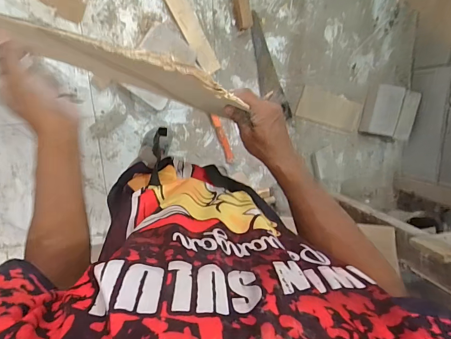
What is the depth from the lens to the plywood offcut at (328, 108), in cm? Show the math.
Edges: (299, 99), (359, 119)
True span across the line of sight: about 26.8 cm
Span in the image = sqrt((359 - 299)^2 + (119 - 99)^2) = 63 px
Focal length: about 330 px
Depth = focal length * true span / span in the image = 330 * 26.8 / 63 = 140.4 cm
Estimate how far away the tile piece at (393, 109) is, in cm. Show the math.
Edges: (396, 85), (384, 136)
True span across the line of sight: about 22.0 cm
Span in the image = sqrt((396 - 384)^2 + (136 - 85)^2) = 52 px
Depth = focal length * true span / span in the image = 330 * 22.0 / 52 = 139.6 cm
